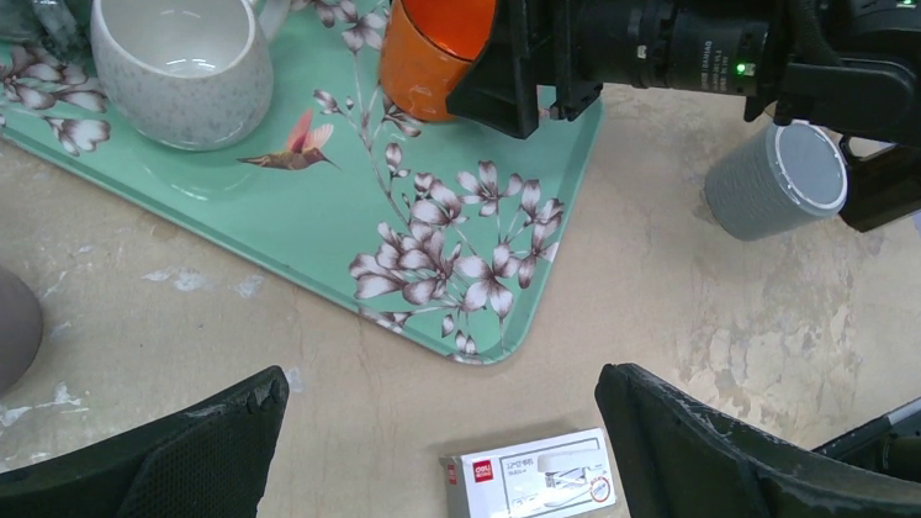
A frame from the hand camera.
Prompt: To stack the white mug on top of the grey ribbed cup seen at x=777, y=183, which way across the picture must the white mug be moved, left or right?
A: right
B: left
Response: A

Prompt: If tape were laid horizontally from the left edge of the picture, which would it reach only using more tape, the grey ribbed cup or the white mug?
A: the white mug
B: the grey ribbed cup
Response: B

